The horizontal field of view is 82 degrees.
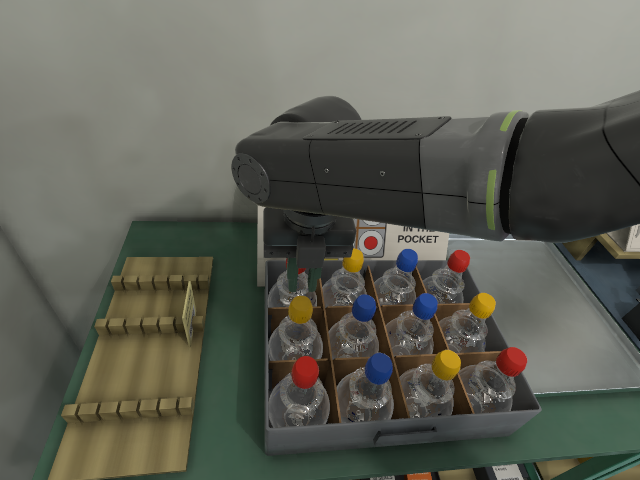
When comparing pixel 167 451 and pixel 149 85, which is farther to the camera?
pixel 149 85

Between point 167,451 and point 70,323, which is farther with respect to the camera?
point 70,323

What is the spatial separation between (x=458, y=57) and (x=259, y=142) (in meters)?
0.590

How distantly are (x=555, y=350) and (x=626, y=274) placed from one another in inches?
15.57

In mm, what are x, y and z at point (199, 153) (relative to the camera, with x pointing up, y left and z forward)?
(186, 259, 796)

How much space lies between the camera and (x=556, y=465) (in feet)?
3.709

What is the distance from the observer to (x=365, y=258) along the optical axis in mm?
806

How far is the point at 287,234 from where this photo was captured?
1.417ft

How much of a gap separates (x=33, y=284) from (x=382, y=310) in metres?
0.945

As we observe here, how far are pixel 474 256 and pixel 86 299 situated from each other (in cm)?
109.1

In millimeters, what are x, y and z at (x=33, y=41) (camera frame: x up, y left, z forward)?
(333, 481, 621)

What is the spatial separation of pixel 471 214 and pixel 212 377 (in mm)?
567

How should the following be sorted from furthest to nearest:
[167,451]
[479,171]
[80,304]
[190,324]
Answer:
[80,304]
[190,324]
[167,451]
[479,171]

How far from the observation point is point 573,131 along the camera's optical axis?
0.560 ft

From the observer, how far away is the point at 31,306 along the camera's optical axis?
3.257 ft

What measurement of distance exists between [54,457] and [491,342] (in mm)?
714

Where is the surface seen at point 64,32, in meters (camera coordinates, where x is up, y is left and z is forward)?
(0.346, 0.426, 0.617)

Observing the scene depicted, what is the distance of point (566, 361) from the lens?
73.8 centimetres

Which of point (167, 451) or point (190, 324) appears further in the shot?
point (190, 324)

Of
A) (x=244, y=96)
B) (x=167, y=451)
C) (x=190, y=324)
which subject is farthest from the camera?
(x=244, y=96)

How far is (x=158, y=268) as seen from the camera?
78.5cm

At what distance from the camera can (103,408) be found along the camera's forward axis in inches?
21.57

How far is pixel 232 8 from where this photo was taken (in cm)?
61.8
